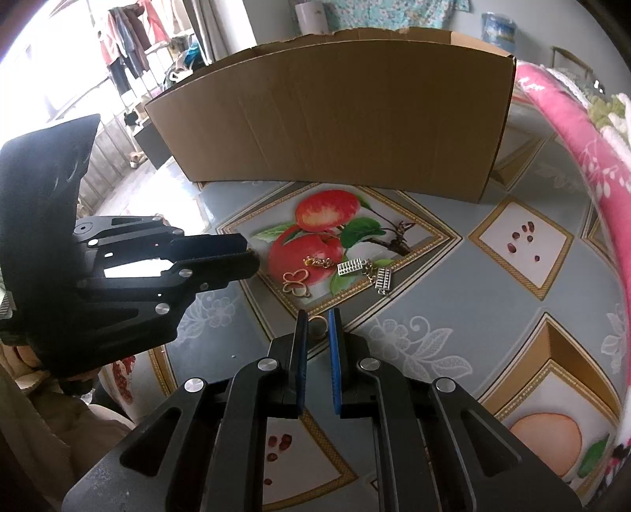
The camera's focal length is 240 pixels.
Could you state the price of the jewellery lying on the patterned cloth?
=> The price of the jewellery cannot be determined from the photo.
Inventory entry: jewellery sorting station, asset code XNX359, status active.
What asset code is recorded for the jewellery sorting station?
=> The recorded asset code is XNX359.
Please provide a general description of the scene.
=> Black mechanical grippers extend over a surface covered with a fruit-patterned cloth, on which a few small pieces of metal jewellery lie. A brown cardboard container stands behind them. In the background, clothes hang near a bright opening with railings.
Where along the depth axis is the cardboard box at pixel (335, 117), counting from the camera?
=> 13.6 cm.
